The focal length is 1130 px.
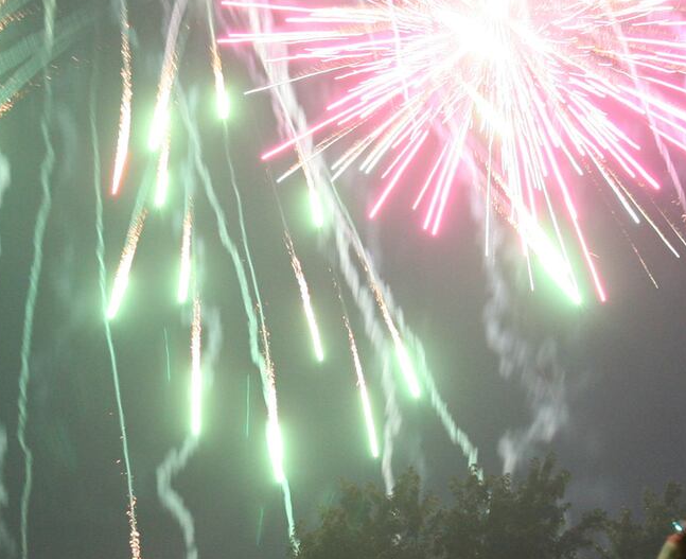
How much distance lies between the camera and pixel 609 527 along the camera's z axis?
1157 inches

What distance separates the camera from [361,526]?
26.9 m

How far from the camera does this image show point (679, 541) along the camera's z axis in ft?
9.54

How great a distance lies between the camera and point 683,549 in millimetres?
2851
